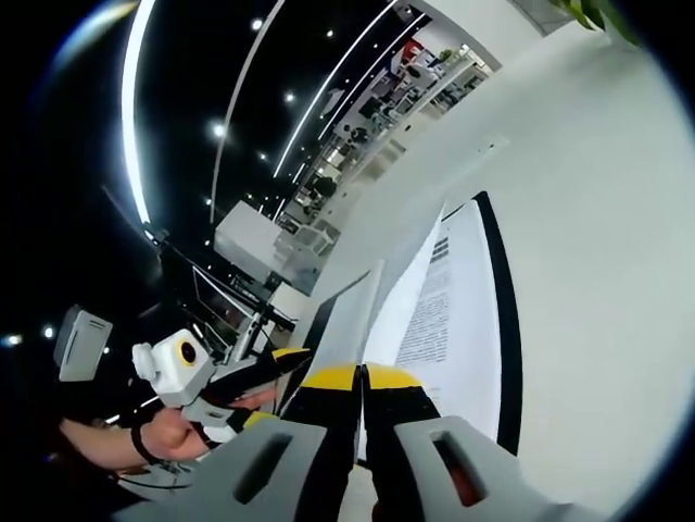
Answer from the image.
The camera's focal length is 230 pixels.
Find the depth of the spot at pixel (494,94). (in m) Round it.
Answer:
0.41 m
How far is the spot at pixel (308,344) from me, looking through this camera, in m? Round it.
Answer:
0.51 m
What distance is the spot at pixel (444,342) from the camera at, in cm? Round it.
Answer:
18 cm
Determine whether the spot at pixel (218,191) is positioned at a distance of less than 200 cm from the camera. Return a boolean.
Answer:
false
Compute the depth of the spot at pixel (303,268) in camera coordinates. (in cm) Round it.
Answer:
409 cm
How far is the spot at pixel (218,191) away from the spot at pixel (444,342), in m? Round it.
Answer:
4.78 m
